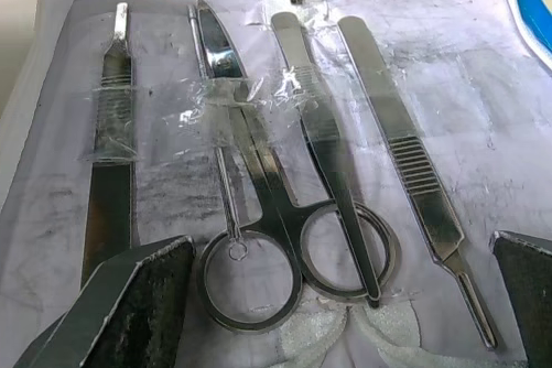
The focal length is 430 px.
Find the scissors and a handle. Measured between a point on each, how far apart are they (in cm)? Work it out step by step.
Scissors: at (282, 225), depth: about 10.4 cm
Handle: at (473, 299), depth: about 9.5 cm
Offset in the image plane: about 4.5 cm
Depth offset = 10.4 - 9.5 = 0.9 cm
Straight-line distance = sqrt(offset in the image plane^2 + depth offset^2) = sqrt(4.5^2 + 0.9^2) = 4.6 cm
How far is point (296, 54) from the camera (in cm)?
13.8
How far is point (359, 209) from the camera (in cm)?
10.7
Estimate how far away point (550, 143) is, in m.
0.121
